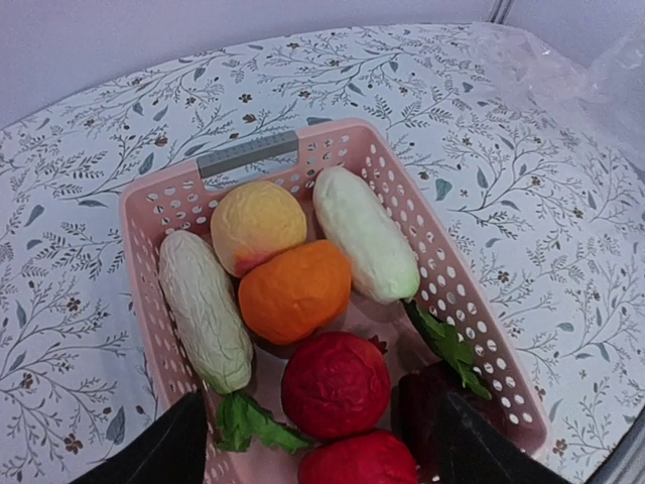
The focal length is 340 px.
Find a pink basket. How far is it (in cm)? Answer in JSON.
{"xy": [171, 199], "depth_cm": 24.9}
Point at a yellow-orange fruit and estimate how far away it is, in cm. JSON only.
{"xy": [258, 221], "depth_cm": 23.3}
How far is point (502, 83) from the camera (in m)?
0.483
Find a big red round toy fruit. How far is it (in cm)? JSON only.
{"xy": [337, 378], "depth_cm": 19.1}
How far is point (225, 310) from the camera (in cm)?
22.4
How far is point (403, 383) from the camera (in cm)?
21.8
